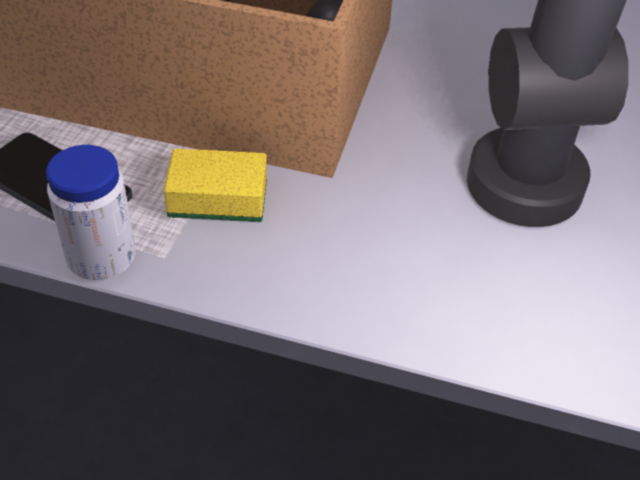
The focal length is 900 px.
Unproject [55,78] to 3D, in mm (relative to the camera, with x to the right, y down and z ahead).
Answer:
(-256, -157, 876)

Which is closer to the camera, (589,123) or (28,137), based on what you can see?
(589,123)

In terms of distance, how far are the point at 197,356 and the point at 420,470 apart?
0.470m

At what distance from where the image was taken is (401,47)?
3.349 feet

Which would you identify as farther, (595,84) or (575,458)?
(575,458)

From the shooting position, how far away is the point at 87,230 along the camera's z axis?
2.379 feet

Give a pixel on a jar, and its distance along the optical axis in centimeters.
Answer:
[91,211], 71.1 centimeters

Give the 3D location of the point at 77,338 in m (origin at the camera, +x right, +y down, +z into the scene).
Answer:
(-0.467, 0.190, 1.740)

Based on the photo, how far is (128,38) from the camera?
0.815 m

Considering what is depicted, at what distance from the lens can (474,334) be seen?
29.68 inches

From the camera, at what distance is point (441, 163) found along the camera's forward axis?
89.4cm

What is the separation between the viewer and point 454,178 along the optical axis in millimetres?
880

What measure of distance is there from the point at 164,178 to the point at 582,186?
392 mm

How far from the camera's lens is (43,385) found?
166.7 centimetres

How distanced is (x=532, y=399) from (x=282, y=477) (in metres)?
0.923

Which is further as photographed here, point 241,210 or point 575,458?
point 575,458

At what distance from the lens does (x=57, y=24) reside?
826 mm

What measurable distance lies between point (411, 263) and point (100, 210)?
27.4cm
